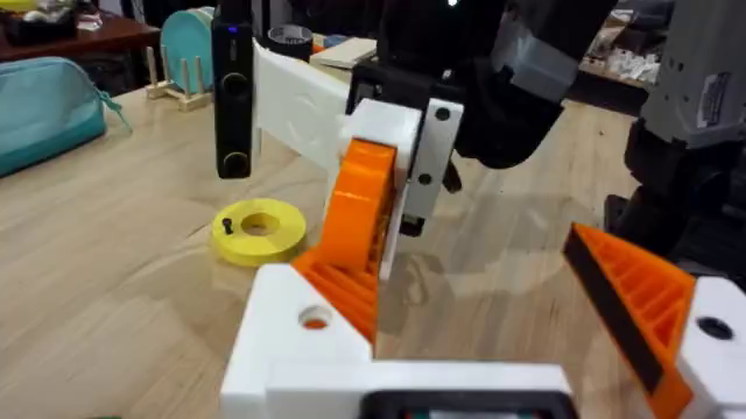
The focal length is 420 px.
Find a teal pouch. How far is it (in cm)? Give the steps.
Position in the image: (53, 103)
Opposite edges: (60, 58), (60, 151)
Span in the image = 151 − 58 = 93 px
Actual span ≈ 10.7 cm
Depth = focal length × actual span / span in the image = 420 × 10.7 / 93 = 48.3 cm
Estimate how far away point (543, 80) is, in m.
0.305
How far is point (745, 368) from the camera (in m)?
0.132
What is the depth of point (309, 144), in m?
0.287
